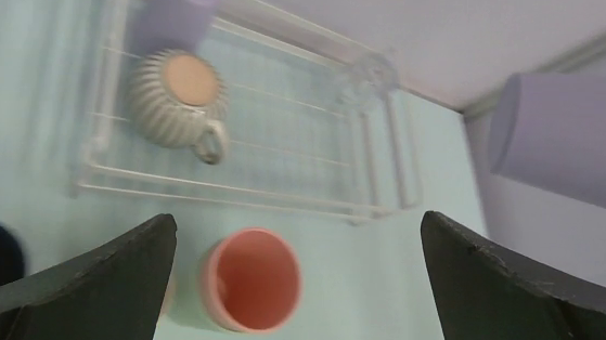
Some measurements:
The mug at (177, 93) measures 10 cm across.
Along the camera's viewing axis, the mug at (177, 93) is 41 cm out.
